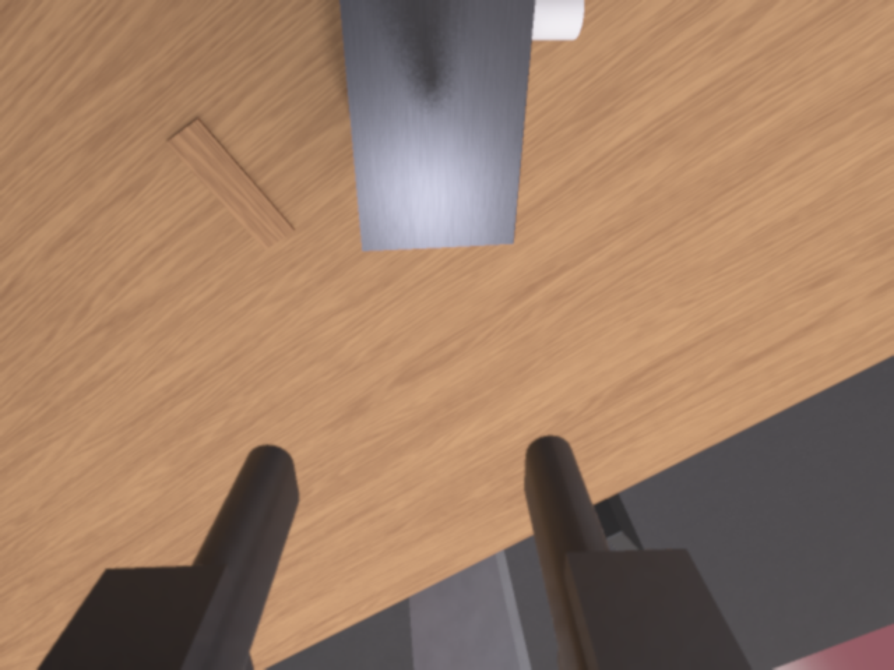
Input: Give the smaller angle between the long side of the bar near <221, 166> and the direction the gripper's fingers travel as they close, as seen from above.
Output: roughly 60 degrees
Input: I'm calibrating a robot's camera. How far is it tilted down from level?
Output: roughly 53 degrees
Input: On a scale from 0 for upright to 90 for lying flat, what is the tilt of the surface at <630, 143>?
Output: roughly 90 degrees
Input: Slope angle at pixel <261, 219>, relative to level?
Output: roughly 0 degrees
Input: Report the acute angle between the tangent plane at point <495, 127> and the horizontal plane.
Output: roughly 0 degrees
